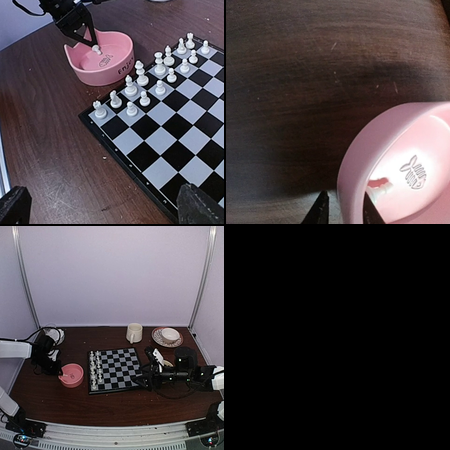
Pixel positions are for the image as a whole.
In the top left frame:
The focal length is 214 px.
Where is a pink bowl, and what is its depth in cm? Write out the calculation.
Position in the image: (113, 70)
Endpoints: (74, 71), (132, 41)
Span in pixels = √((132 - 74)² + (71 - 41)²) = 65 px
Physical span ≈ 12.4 cm
Distance = focal length × physical span / span in pixels = 214 × 12.4 / 65 = 40.8 cm
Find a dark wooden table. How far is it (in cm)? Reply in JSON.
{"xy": [54, 143], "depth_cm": 33.1}
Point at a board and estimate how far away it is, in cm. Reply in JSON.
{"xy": [198, 125], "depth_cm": 26.6}
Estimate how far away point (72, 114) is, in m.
0.37
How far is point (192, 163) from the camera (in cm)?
23.3
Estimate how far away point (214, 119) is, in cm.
26.4
